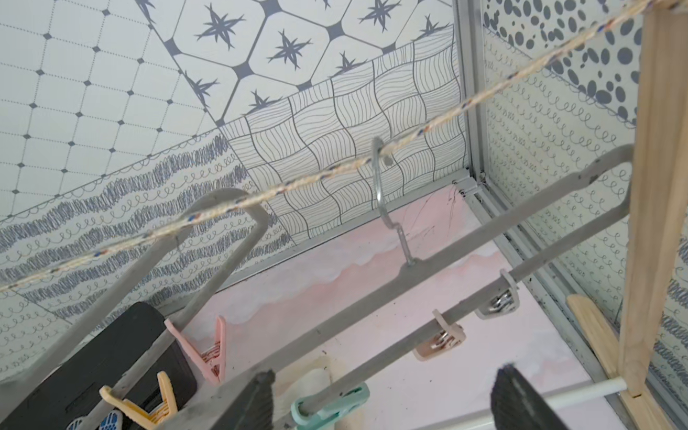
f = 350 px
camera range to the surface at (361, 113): 566 millimetres
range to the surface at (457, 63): 549 millimetres
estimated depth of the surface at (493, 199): 642 millimetres
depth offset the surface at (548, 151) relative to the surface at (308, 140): -127 millimetres
